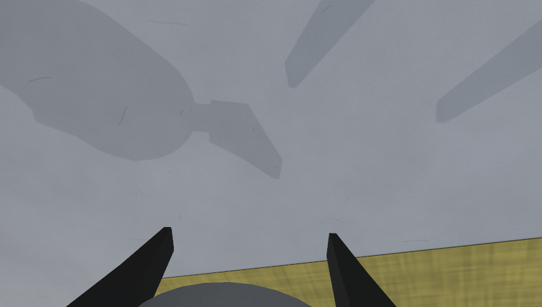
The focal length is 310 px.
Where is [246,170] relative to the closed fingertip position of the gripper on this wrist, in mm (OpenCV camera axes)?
(-4, -30, 30)

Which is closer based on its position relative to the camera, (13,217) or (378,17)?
(378,17)

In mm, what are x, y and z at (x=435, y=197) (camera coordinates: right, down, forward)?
(87, 23, 161)

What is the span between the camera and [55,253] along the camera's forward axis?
9.23 inches

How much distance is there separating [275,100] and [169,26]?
0.184 ft

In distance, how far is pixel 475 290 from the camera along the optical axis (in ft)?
0.63

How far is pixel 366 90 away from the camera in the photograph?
13.6 centimetres

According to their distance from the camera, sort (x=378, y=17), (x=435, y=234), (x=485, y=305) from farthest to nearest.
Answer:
(x=485, y=305), (x=435, y=234), (x=378, y=17)

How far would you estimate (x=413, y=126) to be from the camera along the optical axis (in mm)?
141

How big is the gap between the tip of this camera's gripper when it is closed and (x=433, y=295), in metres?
0.14

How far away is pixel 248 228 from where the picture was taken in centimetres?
19.1

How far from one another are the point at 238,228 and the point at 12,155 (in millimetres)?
145

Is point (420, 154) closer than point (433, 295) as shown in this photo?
Yes

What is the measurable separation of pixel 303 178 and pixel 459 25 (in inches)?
3.79

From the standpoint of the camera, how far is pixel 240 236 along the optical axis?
196 mm

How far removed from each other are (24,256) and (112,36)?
211mm

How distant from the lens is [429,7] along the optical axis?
0.12 m

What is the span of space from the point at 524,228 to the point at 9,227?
0.33 meters

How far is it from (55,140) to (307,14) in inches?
6.11

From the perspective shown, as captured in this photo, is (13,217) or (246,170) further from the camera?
(13,217)

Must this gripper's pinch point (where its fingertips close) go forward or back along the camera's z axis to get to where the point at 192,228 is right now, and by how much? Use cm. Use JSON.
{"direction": "forward", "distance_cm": 6.1}

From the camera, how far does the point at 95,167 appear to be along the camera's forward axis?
0.18 meters

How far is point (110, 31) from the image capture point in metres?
0.14

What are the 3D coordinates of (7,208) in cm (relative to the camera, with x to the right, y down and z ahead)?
(-18.4, 3.9, 21.4)

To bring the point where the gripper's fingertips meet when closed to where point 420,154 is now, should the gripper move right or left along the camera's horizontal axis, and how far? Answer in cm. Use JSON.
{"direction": "right", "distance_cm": 8.2}

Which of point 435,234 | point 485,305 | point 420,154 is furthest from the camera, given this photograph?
point 485,305

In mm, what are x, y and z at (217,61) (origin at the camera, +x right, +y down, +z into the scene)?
(-24, -42, 138)
